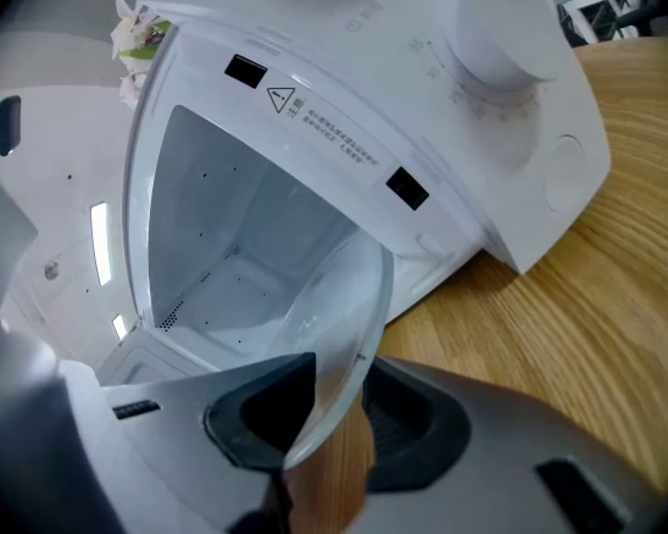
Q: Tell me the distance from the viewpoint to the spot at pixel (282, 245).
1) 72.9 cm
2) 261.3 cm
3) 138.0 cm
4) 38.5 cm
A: 4)
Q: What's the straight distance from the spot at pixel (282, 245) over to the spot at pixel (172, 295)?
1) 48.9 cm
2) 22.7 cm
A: 2)
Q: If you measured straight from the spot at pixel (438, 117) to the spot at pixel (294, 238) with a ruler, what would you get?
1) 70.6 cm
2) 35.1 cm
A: 2)
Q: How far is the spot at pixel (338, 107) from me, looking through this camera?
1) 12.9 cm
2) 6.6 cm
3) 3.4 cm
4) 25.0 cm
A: 2)
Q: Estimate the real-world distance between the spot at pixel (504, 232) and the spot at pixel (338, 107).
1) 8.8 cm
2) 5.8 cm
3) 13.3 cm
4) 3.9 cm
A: 1)
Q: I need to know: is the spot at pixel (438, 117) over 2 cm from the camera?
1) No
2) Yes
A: 2)
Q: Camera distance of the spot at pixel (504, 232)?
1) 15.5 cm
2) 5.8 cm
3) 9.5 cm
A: 2)
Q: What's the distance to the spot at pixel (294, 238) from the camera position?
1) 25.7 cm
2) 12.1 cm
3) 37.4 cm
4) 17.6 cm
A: 3)
